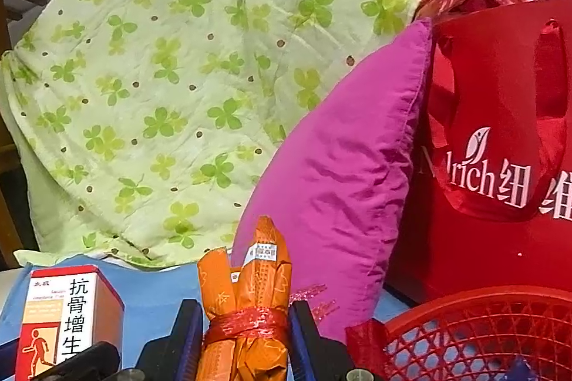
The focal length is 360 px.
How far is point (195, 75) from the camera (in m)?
1.004
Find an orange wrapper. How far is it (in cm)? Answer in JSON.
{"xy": [242, 368], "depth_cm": 10.3}
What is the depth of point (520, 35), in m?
0.193
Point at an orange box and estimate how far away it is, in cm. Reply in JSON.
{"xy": [73, 309], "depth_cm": 18.3}
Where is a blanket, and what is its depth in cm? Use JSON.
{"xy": [154, 90], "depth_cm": 101.8}
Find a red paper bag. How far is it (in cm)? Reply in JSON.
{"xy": [503, 132], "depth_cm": 24.0}
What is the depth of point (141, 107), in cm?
102.6
